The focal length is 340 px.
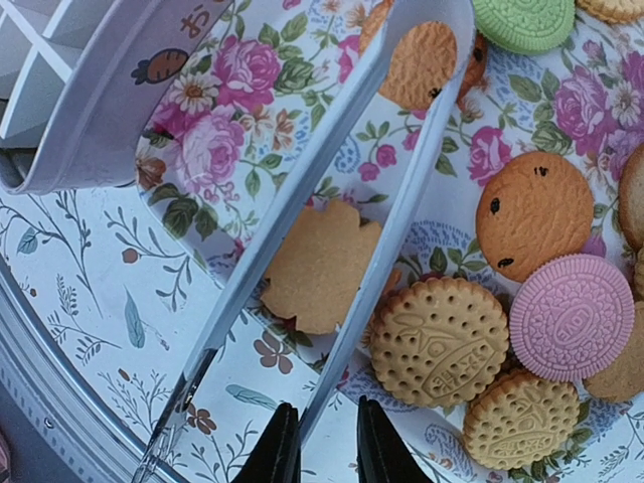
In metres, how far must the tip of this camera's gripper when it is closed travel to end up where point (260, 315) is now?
0.039

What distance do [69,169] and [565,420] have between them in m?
0.198

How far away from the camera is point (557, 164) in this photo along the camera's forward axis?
0.089 m

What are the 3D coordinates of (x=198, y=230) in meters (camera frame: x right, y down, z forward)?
(-0.044, -0.003, 0.117)

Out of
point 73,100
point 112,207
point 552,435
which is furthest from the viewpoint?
point 112,207

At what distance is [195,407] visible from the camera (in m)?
0.146

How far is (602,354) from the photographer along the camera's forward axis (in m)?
0.082

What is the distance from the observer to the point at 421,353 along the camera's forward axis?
0.339ft

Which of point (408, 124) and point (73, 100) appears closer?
point (73, 100)

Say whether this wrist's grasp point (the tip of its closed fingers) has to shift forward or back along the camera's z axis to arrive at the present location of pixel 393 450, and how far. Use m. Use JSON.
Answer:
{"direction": "back", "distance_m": 0.028}

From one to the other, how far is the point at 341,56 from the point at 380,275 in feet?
0.237

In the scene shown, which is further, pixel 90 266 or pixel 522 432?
pixel 90 266

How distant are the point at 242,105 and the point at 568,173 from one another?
0.113 meters

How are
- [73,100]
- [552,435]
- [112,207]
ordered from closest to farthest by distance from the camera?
[73,100] < [552,435] < [112,207]

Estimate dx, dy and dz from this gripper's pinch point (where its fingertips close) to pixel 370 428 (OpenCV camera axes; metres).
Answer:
(0.011, -0.005, -0.017)

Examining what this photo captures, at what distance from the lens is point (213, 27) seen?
0.316ft

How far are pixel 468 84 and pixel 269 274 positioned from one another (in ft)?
0.284

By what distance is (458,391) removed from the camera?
103 millimetres

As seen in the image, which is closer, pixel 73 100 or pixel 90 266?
pixel 73 100

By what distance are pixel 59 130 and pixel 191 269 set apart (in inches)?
2.97

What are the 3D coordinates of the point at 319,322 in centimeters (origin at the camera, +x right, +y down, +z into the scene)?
(-0.1, 2.6, 10.6)

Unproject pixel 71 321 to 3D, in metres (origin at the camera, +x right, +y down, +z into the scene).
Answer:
(-0.144, 0.047, 0.157)

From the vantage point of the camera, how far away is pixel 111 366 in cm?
15.5

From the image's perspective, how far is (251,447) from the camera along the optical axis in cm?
14.4

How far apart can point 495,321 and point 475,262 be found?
0.068 feet

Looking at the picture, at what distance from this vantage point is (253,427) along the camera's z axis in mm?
141

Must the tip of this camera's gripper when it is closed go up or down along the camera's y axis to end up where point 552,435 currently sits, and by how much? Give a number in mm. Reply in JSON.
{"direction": "down", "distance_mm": 25}
